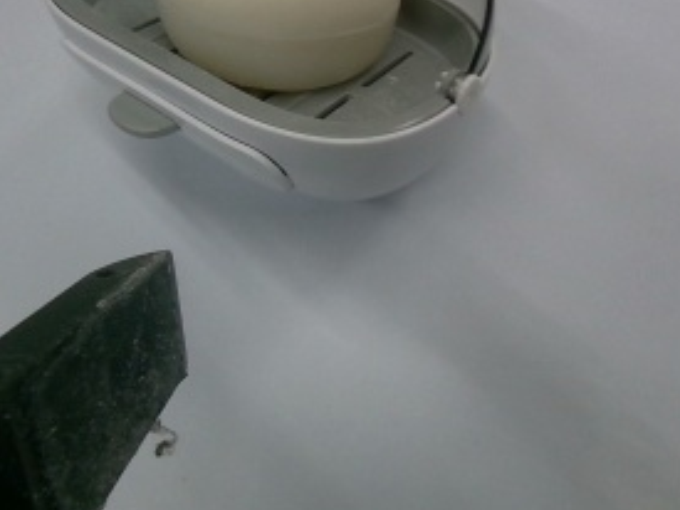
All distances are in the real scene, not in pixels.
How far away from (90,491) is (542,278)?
126mm

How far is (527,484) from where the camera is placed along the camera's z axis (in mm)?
138

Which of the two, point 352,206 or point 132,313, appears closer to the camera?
point 132,313

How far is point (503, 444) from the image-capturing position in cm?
14.3

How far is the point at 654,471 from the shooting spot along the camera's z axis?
5.20 inches

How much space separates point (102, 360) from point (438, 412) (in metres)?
0.10

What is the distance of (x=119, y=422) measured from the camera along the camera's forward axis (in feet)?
0.26

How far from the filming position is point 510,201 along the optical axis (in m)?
0.17

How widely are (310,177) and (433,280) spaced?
5.1cm

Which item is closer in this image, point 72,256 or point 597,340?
point 597,340

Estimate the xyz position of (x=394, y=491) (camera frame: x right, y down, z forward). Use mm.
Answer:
(15, 63, 145)

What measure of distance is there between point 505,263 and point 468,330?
0.02 m

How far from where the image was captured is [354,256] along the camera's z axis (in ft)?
0.56

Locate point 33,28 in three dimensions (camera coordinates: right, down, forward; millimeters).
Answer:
(-129, -96, 241)

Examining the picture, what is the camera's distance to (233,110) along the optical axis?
0.444ft

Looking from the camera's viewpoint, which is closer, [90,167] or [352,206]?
[352,206]

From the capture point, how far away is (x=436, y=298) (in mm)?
160

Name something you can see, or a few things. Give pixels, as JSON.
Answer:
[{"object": "cream round soap bar", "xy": [278, 3]}]
